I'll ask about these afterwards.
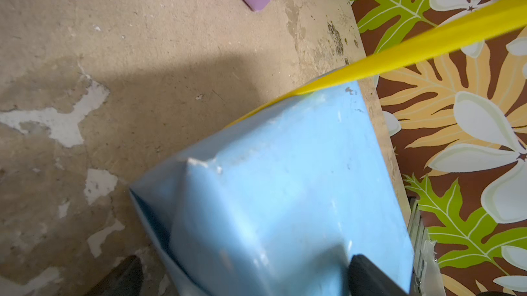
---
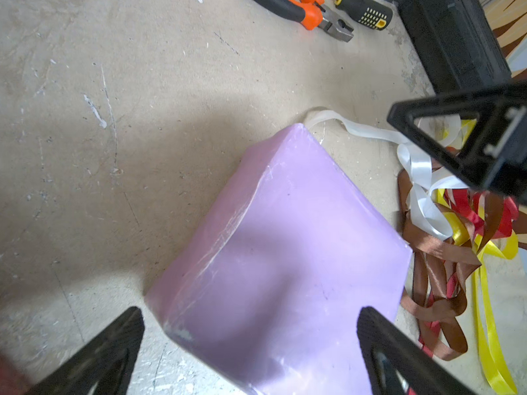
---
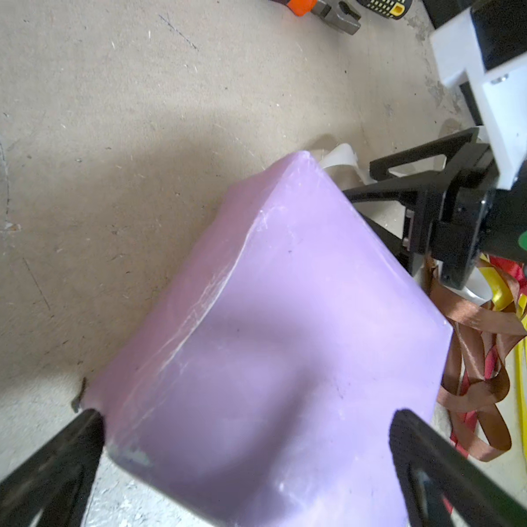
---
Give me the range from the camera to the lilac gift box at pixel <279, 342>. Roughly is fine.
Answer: roughly 12 centimeters
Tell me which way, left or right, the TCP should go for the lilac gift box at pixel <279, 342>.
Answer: right
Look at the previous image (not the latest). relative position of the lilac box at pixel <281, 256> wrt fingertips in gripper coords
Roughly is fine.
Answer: right by 1 centimeter / up by 1 centimeter / forward by 3 centimeters
